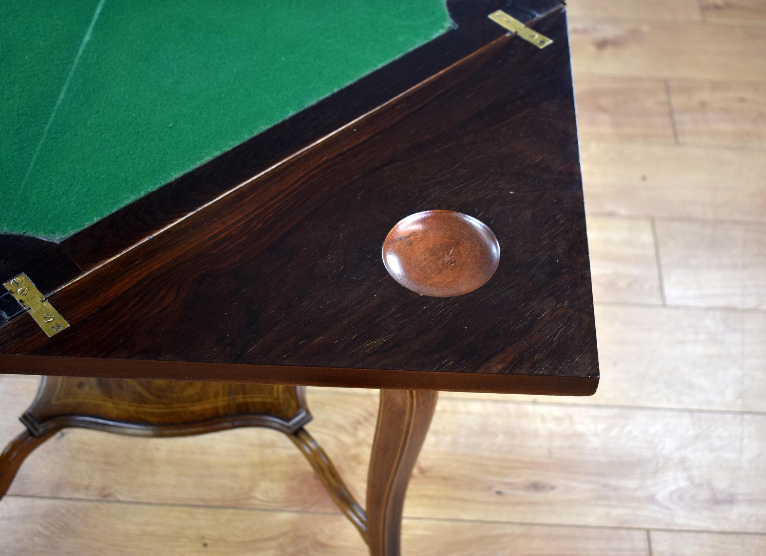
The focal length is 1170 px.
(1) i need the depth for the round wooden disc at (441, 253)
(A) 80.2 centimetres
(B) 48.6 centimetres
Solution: (A) 80.2 centimetres
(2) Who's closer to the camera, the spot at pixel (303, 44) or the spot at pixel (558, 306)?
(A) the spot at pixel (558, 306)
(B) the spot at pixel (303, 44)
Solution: (A) the spot at pixel (558, 306)
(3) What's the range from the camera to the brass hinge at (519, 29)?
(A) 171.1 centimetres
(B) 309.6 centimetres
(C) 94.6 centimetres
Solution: (C) 94.6 centimetres
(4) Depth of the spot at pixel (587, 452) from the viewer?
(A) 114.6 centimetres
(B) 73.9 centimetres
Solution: (A) 114.6 centimetres
